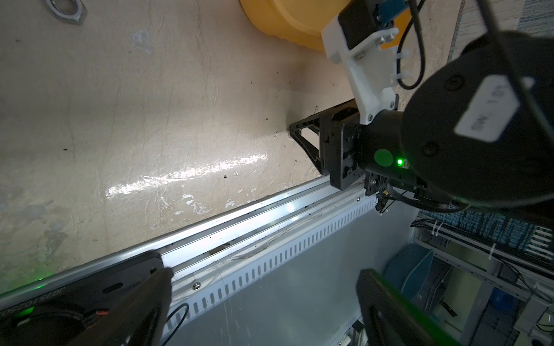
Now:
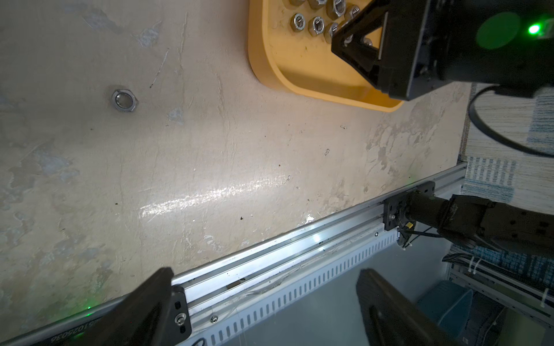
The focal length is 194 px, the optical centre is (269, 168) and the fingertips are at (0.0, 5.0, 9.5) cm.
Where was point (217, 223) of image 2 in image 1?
[197, 181]
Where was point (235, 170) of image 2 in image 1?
[218, 120]
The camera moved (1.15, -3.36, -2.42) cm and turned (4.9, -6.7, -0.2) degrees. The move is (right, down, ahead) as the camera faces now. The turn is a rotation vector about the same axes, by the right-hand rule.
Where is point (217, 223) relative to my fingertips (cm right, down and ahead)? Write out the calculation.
Same point in image 1: (197, 181)
Lens distortion: small, but non-square pixels can throw off triangulation
Estimated depth ≈ 24.8 cm
Right of the camera ≈ -6.6 cm
Down from the camera ≈ 6.6 cm
From the fingertips = (right, down, depth) - fingertips = (-6.6, 6.6, 24.8) - (0.0, 5.0, 9.5) = (-6.6, 1.6, 15.3) cm
Would closing now pinch that exact spot? no
